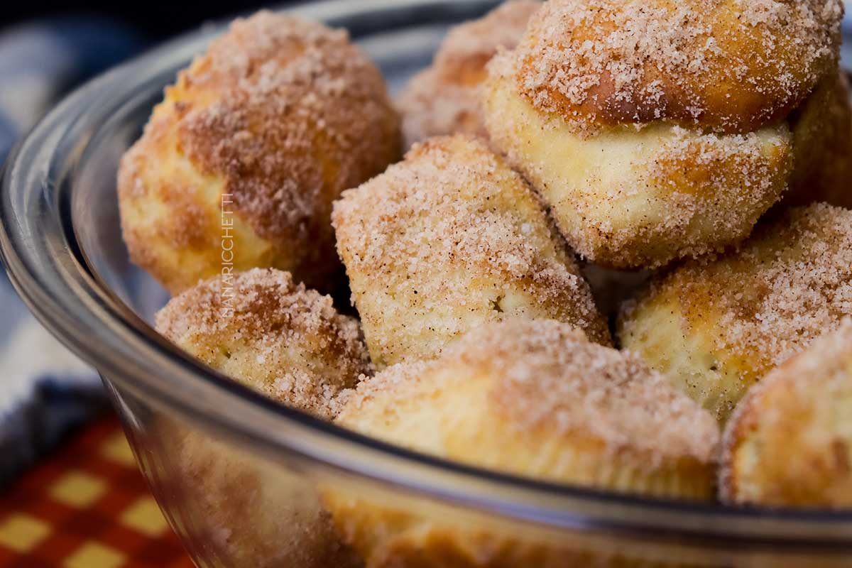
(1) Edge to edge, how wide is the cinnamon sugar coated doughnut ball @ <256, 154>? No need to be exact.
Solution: Close to 47 millimeters.
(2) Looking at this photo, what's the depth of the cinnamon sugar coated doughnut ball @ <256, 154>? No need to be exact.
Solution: Depth: 203 millimeters.
